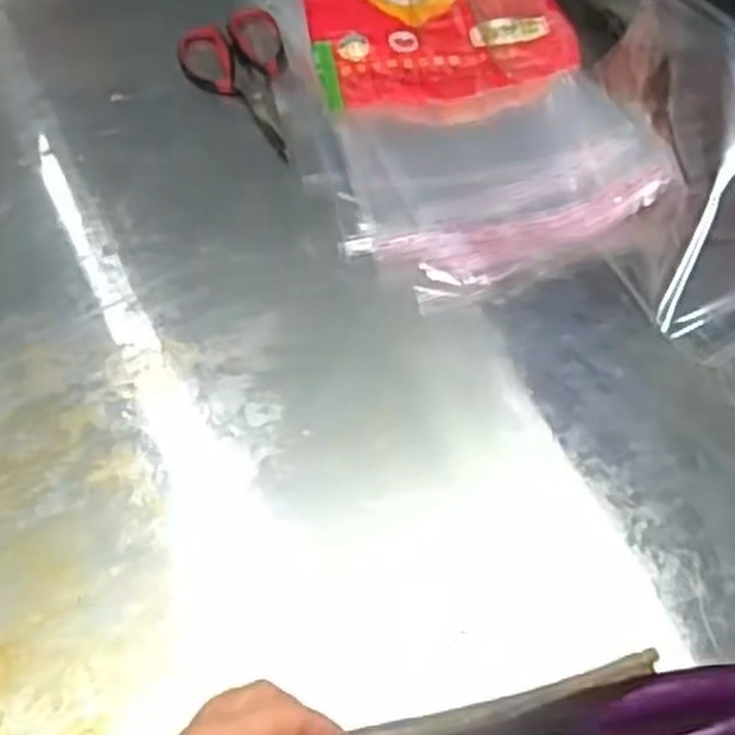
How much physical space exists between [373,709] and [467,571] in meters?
0.100

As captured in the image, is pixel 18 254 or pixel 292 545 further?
pixel 18 254

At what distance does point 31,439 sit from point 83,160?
25.6cm

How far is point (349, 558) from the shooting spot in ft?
1.893

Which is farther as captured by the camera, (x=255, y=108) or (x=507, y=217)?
(x=255, y=108)

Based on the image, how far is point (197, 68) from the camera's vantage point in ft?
2.658

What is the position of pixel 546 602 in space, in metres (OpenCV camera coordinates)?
(0.107, 0.141, 0.562)

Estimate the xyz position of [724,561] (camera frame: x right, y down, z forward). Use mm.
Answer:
(211, 114, 559)

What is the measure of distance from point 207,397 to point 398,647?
8.29 inches

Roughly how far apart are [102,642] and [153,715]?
0.177 ft

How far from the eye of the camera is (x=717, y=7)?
28.65 inches

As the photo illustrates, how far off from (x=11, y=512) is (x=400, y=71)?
0.459 metres

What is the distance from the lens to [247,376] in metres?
0.641

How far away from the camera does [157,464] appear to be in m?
0.607

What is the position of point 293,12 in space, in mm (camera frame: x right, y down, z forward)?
(-67, -321, 828)

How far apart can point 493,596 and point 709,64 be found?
43.6 centimetres

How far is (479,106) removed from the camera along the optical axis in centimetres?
75.5

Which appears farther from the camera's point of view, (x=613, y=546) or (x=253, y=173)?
(x=253, y=173)

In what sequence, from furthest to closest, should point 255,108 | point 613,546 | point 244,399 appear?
point 255,108
point 244,399
point 613,546

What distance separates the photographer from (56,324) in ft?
2.224

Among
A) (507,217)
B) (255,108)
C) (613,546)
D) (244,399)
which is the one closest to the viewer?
(613,546)

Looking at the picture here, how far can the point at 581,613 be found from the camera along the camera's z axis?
0.555 metres

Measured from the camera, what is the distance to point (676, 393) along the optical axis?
24.59 inches
